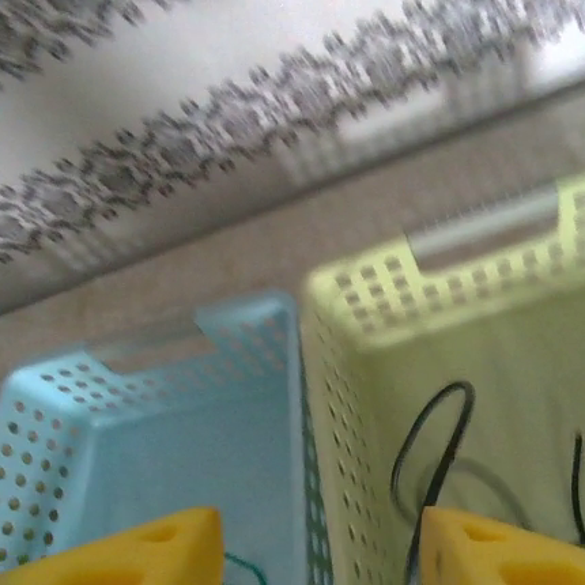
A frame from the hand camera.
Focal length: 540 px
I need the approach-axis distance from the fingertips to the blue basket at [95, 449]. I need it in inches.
9.9 in.
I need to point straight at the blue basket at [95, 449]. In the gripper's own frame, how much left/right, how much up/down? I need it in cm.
Left by 16.5 cm, then down by 17.8 cm.
